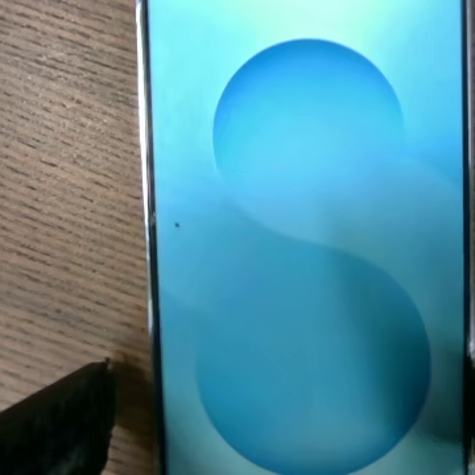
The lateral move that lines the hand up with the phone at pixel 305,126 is 2 mm right.
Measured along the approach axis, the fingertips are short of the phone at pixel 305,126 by 18 mm.
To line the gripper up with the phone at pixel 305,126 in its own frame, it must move 54 mm up.
